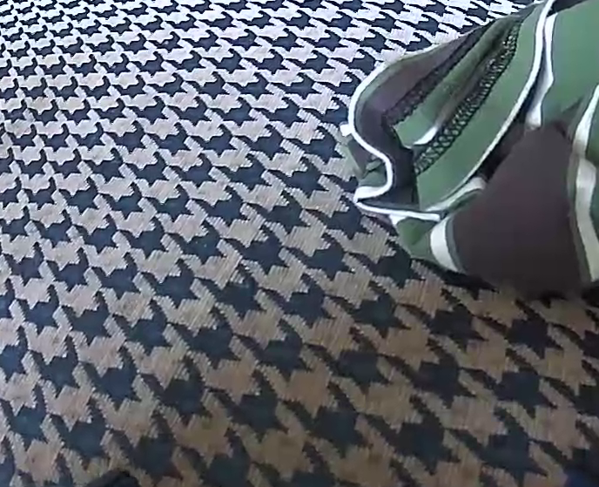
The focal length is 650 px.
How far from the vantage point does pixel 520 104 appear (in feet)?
0.692

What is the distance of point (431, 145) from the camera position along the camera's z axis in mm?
200

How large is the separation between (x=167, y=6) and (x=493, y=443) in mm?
351

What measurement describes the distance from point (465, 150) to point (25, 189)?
0.685 ft

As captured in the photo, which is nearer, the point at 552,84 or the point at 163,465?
the point at 163,465

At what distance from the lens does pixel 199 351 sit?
20.4 centimetres

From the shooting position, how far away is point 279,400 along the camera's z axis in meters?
0.187

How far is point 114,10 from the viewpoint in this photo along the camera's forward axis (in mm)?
419

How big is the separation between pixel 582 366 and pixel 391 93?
4.02 inches

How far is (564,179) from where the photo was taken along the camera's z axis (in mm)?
179

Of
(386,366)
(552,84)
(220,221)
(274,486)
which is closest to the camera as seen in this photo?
(274,486)

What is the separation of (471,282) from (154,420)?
11.1 cm

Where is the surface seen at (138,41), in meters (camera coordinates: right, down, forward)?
(-0.099, -0.126, 0.380)

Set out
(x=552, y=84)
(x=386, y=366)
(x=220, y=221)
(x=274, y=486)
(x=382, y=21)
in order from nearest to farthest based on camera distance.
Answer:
(x=274, y=486) < (x=386, y=366) < (x=552, y=84) < (x=220, y=221) < (x=382, y=21)

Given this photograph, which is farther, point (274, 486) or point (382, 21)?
point (382, 21)

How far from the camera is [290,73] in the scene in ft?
1.060

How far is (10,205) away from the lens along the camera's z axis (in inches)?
11.39

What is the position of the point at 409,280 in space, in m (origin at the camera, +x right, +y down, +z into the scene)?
(0.037, 0.012, 0.215)

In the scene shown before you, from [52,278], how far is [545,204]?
18.2 cm

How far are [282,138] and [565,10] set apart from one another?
0.436ft

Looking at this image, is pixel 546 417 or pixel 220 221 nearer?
pixel 546 417

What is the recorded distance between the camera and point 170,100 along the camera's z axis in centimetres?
32.6

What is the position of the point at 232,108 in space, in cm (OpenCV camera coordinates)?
(-3.3, -6.6, 31.1)
